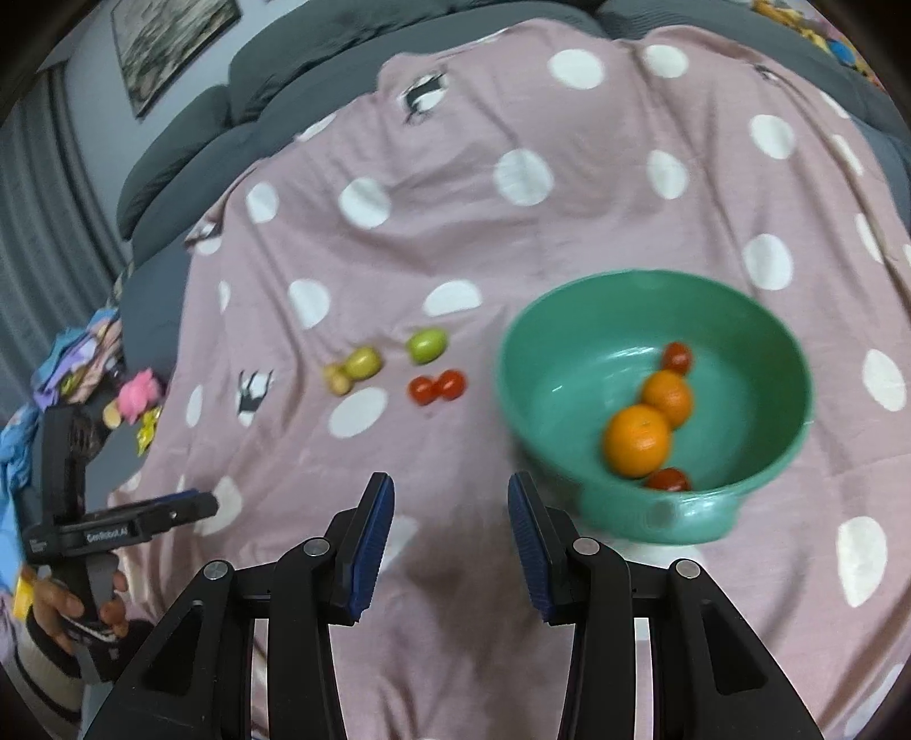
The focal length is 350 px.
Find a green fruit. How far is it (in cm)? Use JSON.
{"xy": [428, 342], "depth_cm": 37.1}
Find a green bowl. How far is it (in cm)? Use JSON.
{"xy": [577, 356], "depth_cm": 28.0}
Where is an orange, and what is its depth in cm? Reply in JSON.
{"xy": [637, 435], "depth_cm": 18.7}
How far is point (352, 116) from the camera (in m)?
0.36
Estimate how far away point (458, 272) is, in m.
0.43
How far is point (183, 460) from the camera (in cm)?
40.4
